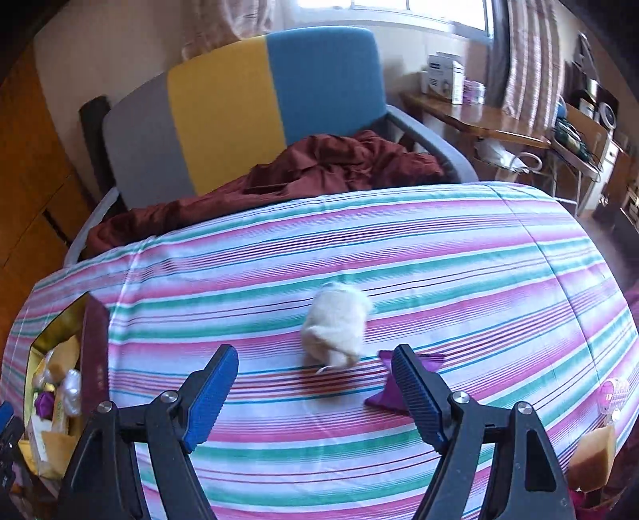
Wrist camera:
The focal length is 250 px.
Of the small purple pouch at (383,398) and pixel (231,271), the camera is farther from pixel (231,271).
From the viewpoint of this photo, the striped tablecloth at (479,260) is 27.0 cm away.
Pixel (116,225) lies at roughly 48.7 cm from the camera.
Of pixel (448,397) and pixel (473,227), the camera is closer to pixel (448,397).
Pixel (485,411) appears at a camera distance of 6.0 cm.
